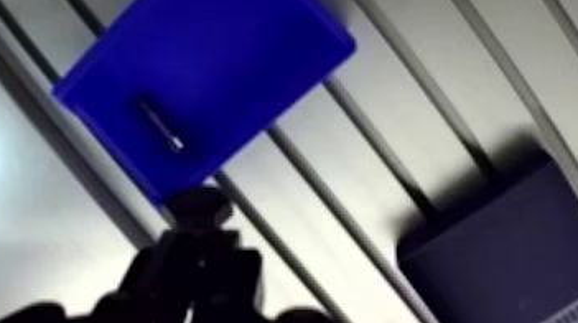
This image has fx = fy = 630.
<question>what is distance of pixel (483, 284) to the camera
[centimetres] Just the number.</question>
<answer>42.8</answer>
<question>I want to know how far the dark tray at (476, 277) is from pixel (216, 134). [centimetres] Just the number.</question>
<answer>20.6</answer>
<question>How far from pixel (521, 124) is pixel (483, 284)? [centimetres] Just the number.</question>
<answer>11.7</answer>
